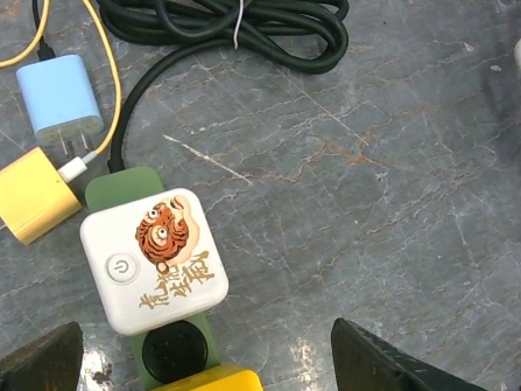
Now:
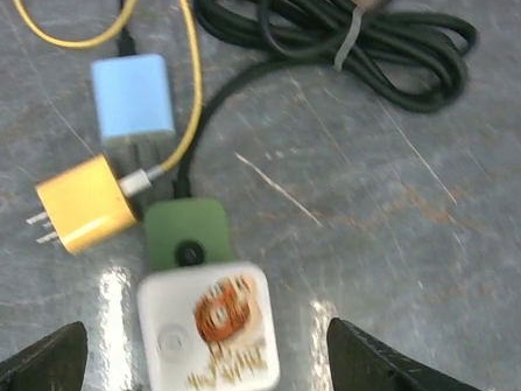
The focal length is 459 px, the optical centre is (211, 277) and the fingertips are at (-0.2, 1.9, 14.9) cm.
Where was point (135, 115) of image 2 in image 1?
[63, 106]
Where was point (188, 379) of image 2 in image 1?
[141, 300]
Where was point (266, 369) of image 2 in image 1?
[214, 277]
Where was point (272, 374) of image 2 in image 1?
[220, 281]
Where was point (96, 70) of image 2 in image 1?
[21, 75]
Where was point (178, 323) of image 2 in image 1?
[124, 251]
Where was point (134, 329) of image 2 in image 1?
[94, 309]
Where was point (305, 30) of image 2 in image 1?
[202, 19]
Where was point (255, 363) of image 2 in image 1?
[203, 274]
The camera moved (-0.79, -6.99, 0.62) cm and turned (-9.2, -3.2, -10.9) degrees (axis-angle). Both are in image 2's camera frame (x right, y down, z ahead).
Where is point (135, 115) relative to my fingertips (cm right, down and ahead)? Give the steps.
Same point in image 1: (63, 106)
Lens distortion: small
Corrected for the turn = (63, 106) rotated by (9.2, 3.2, 10.9) degrees = (124, -5)
Shift in y = -5 − 115 = -120 px
Pixels from centre = -5 − 277 = -282 px
Depth = (focal length × move down − pixels from centre × move ahead) / shift = (459 × (-6.99) − (-282) × 0.62) / (-120) = (-3208.41 − (-174.84)) / (-120) = -3033.57 / (-120) = 25.3 cm
Right of the camera = (x − centre x) × depth / focal length = (135 − 211) × 25.3 / 459 = -4.2 cm
Down from the camera = (y − centre y) × depth / focal length = (115 − 277) × 25.3 / 459 = -8.9 cm
From the fingertips = (right, down, depth) − fingertips = (-4.2, -8.9, 25.3) − (-0.2, 1.9, 14.9) = (-4.0, -10.8, 10.4) cm
Would the fingertips close on that exact spot? no
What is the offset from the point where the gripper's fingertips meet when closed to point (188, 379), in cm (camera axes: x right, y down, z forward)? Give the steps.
Same point in image 1: (141, 300)
Lens distortion: small
Corrected for the turn = (141, 300) rotated by (9.2, 3.2, 10.9) degrees = (170, 215)
Shift in y = 215 − 379 = -164 px
Pixels from centre = 215 − 277 = -62 px
Depth = (focal length × move down − pixels from centre × move ahead) / shift = (459 × (-6.99) − (-62) × 0.62) / (-164) = (-3208.41 − (-38.44)) / (-164) = -3169.97 / (-164) = 19.3 cm
Right of the camera = (x − centre x) × depth / focal length = (188 − 211) × 19.3 / 459 = -1.0 cm
Down from the camera = (y − centre y) × depth / focal length = (379 − 277) × 19.3 / 459 = 4.3 cm
From the fingertips = (right, down, depth) − fingertips = (-1.0, 4.3, 19.3) − (-0.2, 1.9, 14.9) = (-0.8, 2.4, 4.4) cm
Would the fingertips close on that exact spot? no
